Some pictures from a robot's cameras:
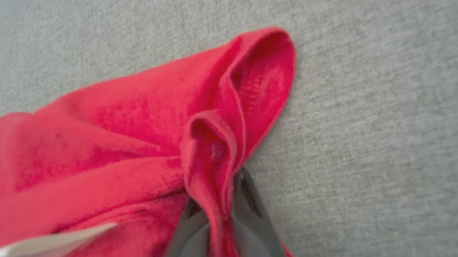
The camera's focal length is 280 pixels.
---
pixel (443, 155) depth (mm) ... 79
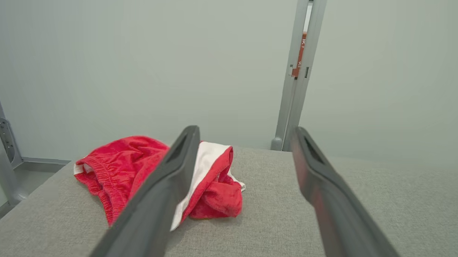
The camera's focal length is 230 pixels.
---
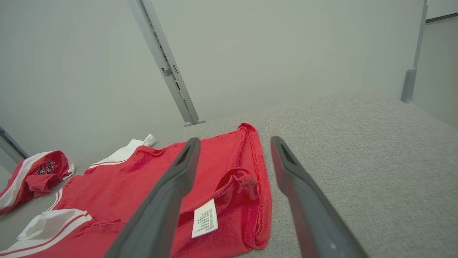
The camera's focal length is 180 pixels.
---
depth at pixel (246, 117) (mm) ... 453
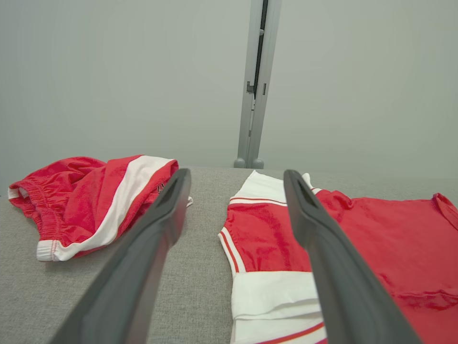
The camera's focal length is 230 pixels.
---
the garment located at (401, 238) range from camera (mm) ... 330
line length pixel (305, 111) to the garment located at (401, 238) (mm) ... 539
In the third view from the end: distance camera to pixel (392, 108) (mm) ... 765
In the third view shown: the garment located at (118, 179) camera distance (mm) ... 341
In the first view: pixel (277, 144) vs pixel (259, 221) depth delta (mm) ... 25
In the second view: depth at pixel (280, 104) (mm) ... 783
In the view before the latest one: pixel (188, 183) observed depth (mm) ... 88
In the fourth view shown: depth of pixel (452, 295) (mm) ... 236
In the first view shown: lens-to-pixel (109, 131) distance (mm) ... 115
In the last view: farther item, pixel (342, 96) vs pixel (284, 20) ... pixel (342, 96)
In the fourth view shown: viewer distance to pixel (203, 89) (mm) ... 722
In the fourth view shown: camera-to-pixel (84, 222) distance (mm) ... 284
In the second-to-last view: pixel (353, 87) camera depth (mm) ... 763
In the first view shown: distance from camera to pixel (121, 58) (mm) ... 145
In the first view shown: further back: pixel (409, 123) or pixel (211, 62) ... pixel (211, 62)
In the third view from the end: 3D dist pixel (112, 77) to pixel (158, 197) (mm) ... 808
